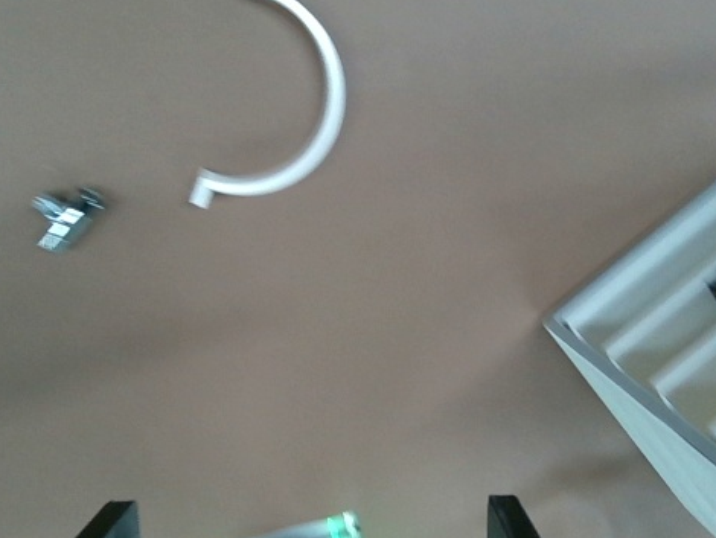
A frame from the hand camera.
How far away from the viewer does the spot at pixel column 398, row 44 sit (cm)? The depth is 48.5 centimeters.
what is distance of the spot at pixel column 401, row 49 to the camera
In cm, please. 48.6 centimeters.
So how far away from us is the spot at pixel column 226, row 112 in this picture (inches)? The camera is 18.8 inches from the spot at pixel column 226, row 112.
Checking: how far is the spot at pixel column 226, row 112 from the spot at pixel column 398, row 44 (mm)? 150 millimeters or so.
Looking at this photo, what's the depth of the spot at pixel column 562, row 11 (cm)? 50.1 centimeters or so.
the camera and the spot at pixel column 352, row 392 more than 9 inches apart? yes
